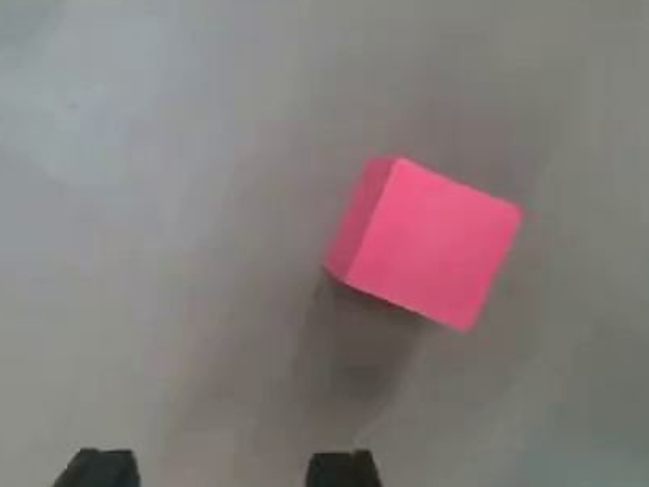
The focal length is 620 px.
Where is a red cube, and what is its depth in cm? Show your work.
Position in the image: (423, 242)
Opposite edges: (394, 305), (448, 178)
Size in the image = sqrt((448 - 394)^2 + (305 - 178)^2) = 138 px
Actual size: about 5.8 cm
Depth = focal length * actual size / size in the image = 620 * 5.8 / 138 = 26.1 cm
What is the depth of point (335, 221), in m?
0.319
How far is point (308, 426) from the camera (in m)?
0.338
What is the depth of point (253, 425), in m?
0.335
